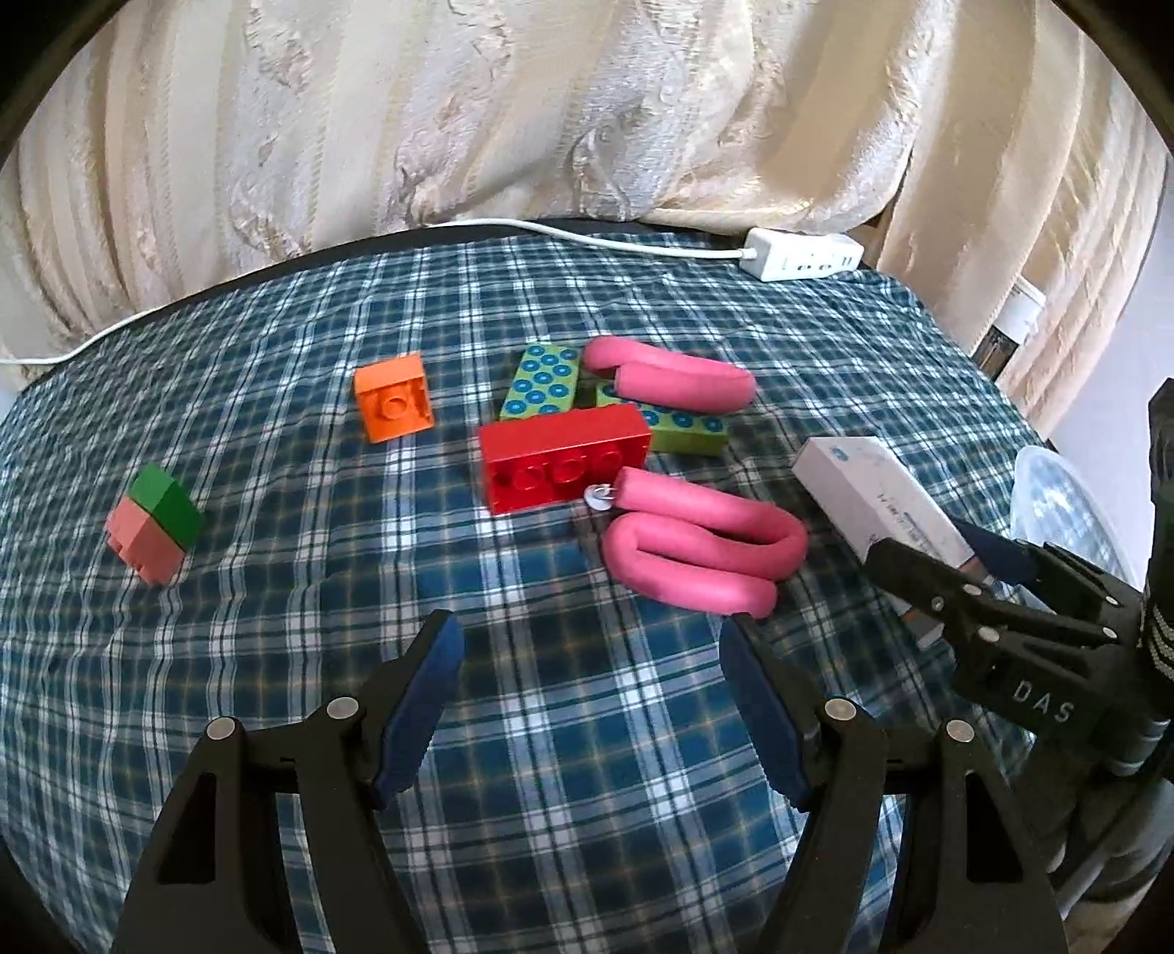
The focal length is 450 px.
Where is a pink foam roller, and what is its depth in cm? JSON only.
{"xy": [654, 376], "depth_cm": 19.6}
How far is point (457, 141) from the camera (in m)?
0.284
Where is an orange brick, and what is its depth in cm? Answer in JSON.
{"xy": [389, 389], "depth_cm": 17.8}
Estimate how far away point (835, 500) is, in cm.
16.5
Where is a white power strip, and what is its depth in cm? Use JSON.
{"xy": [784, 256], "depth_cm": 34.0}
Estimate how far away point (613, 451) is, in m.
0.168
